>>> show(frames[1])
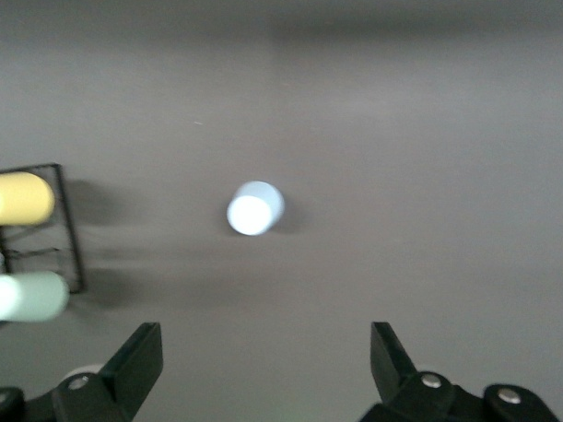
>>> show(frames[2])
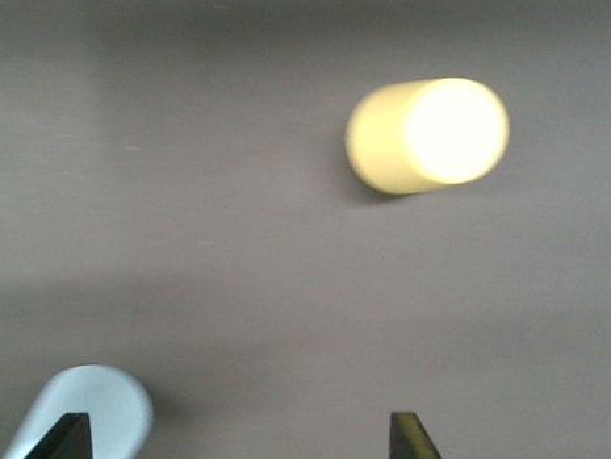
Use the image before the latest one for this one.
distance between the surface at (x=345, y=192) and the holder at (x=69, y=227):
47 centimeters
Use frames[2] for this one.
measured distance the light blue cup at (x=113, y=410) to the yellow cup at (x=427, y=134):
25 centimeters
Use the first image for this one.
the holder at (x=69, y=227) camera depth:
60 centimeters
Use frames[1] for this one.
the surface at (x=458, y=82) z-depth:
54 centimeters
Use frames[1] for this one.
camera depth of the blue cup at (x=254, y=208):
49 centimeters
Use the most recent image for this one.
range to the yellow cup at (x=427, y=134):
28 centimeters
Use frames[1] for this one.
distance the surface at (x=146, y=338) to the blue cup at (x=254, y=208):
36 centimeters
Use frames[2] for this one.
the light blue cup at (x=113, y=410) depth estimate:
31 centimeters
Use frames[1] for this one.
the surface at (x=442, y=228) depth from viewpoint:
58 centimeters
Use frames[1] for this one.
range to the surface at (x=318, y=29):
53 centimeters
